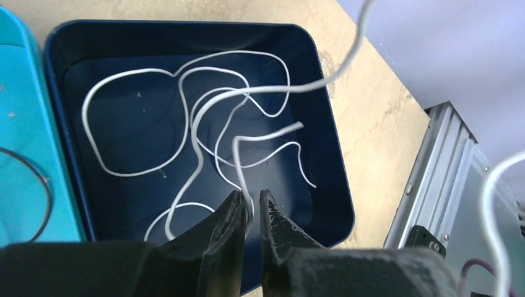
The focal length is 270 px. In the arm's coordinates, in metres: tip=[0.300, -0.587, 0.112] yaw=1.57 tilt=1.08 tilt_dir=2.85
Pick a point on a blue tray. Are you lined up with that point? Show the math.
Blue tray: at (30, 137)
Spot straight below the gripper: (208, 196)
Gap right in the image ≈ -0.121 m
Gap up in the image ≈ 0.037 m
Image right, in the arm's axes = (cos(yaw), sin(yaw)) = (cos(1.57), sin(1.57)) = (0.001, 1.000)
Image up, in the arm's axes = (-sin(yaw), cos(yaw)) = (-1.000, 0.001)
Move = gap right × image right + gap up × image up = -0.121 × (0.001, 1.000) + 0.037 × (-1.000, 0.001) = (-0.037, -0.121) m
New position = tip + move = (0.300, -0.587) + (-0.037, -0.121) = (0.263, -0.708) m
Distance to move = √((-0.037)² + (-0.121)²) = 0.127 m
Lined up (within 0.02 m)? 0.127 ≥ 0.02, so no
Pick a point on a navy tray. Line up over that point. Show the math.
Navy tray: at (95, 49)
Spot straight below the gripper: (208, 196)
Gap right in the image ≈ -0.088 m
Gap up in the image ≈ 0.097 m
Image right, in the arm's axes = (cos(yaw), sin(yaw)) = (cos(1.57), sin(1.57)) = (0.001, 1.000)
Image up, in the arm's axes = (-sin(yaw), cos(yaw)) = (-1.000, 0.001)
Move = gap right × image right + gap up × image up = -0.088 × (0.001, 1.000) + 0.097 × (-1.000, 0.001) = (-0.097, -0.088) m
New position = tip + move = (0.300, -0.587) + (-0.097, -0.088) = (0.203, -0.675) m
Distance to move = √((-0.097)² + (-0.088)²) = 0.131 m
Lined up already (within 0.02 m)? 0.131 ≥ 0.02, so no
